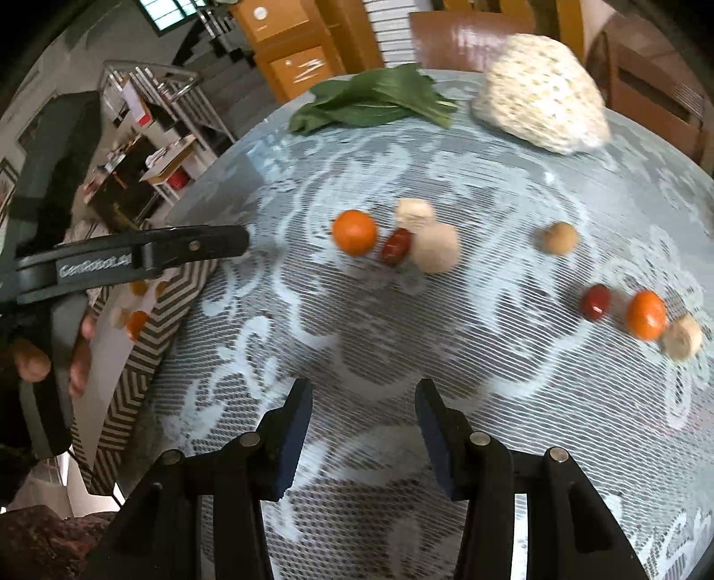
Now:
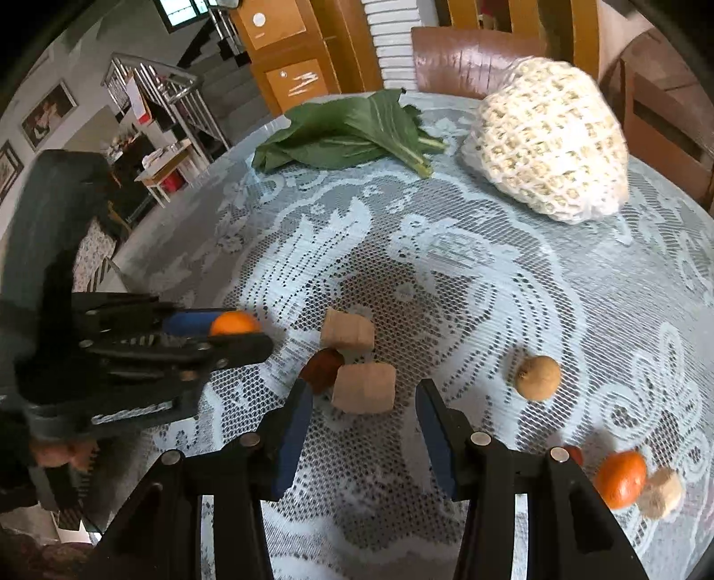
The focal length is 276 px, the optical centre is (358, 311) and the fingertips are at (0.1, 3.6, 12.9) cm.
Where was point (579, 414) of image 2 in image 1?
[597, 275]
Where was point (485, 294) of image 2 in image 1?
[508, 197]
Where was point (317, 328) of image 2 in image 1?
[382, 226]
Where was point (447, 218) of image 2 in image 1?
[469, 153]
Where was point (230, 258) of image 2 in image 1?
[287, 195]
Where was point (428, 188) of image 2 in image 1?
[450, 134]
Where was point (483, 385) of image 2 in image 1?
[519, 253]
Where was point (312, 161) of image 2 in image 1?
[349, 120]
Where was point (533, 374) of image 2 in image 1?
[554, 232]
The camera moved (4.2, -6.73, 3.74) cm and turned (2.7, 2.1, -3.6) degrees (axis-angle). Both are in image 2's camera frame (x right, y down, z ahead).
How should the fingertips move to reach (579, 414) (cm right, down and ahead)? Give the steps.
In image 1: (597, 275)
Lens distortion: too large to triangulate
Depth by eye ≈ 11.3 cm
Right of the camera ≈ 12.8 cm
Down from the camera ≈ 6.0 cm
From the fingertips = (right, down, depth) − fingertips = (12.8, 6.0, 11.3) − (0.1, 3.6, 12.9) = (12.7, 2.4, -1.6) cm
Between the fingers? no
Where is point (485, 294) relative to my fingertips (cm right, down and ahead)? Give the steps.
In image 1: (508, 197)
Lens distortion: too large to triangulate
Depth by eye ≈ 16.1 cm
Right of the camera ≈ 8.0 cm
Down from the camera ≈ -1.0 cm
From the fingertips = (right, down, depth) − fingertips = (8.0, -1.0, 16.1) − (0.1, 3.6, 12.9) = (7.9, -4.6, 3.2) cm
Between the fingers? no
